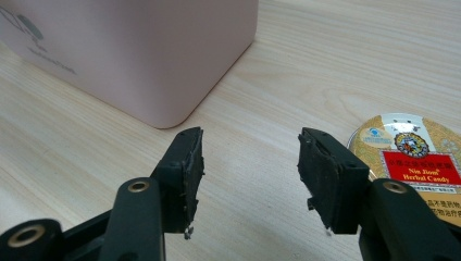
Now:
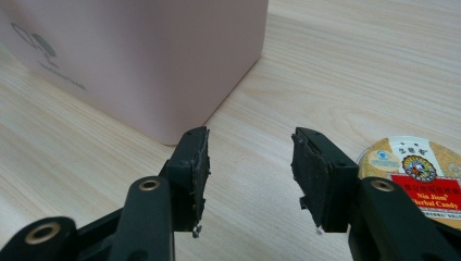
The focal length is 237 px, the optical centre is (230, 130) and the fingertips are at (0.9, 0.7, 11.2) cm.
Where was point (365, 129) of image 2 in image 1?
[359, 110]
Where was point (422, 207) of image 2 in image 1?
[414, 182]
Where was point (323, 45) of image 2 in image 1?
[318, 28]
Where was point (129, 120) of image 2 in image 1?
[121, 104]
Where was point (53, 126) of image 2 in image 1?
[46, 113]
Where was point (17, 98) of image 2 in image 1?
[10, 86]
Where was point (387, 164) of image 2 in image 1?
[379, 141]
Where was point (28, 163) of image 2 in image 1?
[21, 149]
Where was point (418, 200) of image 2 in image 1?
[409, 175]
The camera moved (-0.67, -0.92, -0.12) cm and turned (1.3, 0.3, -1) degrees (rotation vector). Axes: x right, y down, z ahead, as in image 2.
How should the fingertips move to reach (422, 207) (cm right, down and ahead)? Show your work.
In image 1: (414, 182)
Lens distortion: small
Without the rotation = (414, 182) rotated by (-1.3, -0.3, 1) degrees = (412, 191)
Parallax in y = 191 - 207 = -16 px
Pixels from centre = 191 - 130 = 61 px
Depth = (focal length * move down - pixels from centre * move ahead) / parallax = (237 * (-0.92) - 61 * (-0.12)) / (-16) = (-218.04 - (-7.32)) / (-16) = -210.72 / (-16) = 13.2 cm
Right of the camera = (x - centre x) * depth / focal length = (422 - 230) * 13.2 / 237 = 10.7 cm
Down from the camera = (y - centre y) * depth / focal length = (207 - 130) * 13.2 / 237 = 4.3 cm
From the fingertips = (right, down, depth) - fingertips = (10.7, 4.3, 13.2) - (0.9, 0.7, 11.2) = (9.8, 3.6, 2.0) cm
Between the fingers? no
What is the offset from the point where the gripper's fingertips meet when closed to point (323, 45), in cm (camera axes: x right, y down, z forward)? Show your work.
In image 1: (318, 28)
Lens distortion: small, but the parallax is too slight for a reliable depth
Depth ~ 25.2 cm
Right of the camera = (x - centre x) * depth / focal length = (323 - 230) * 25.2 / 237 = 9.9 cm
Down from the camera = (y - centre y) * depth / focal length = (45 - 130) * 25.2 / 237 = -9.0 cm
From the fingertips = (right, down, depth) - fingertips = (9.9, -9.0, 25.2) - (0.9, 0.7, 11.2) = (9.0, -9.7, 14.0) cm
Between the fingers? no
